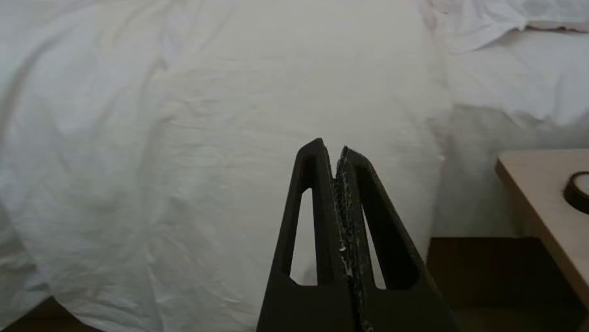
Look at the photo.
### What's the range from the camera to the spot at x=490, y=86?
(A) 53.6 cm (B) 77.4 cm (C) 111.7 cm (D) 161.2 cm
(A) 53.6 cm

### What's the range from the camera to the spot at x=506, y=279?
(A) 44.7 cm (B) 63.0 cm (C) 88.9 cm
(C) 88.9 cm

### What's the range from the camera to the spot at x=254, y=37?
(A) 124.5 cm (B) 49.7 cm (C) 78.7 cm
(B) 49.7 cm

### What's the range from the camera to the spot at x=119, y=8?
(A) 61.8 cm (B) 28.6 cm (C) 6.2 cm (D) 13.3 cm
(A) 61.8 cm

### What's the range from the camera to the spot at x=213, y=115?
(A) 96.6 cm (B) 47.3 cm (C) 196.9 cm (D) 23.2 cm
(B) 47.3 cm

### What's the range from the camera to the spot at x=219, y=274?
(A) 161.7 cm (B) 89.5 cm (C) 292.4 cm (D) 49.5 cm
(D) 49.5 cm

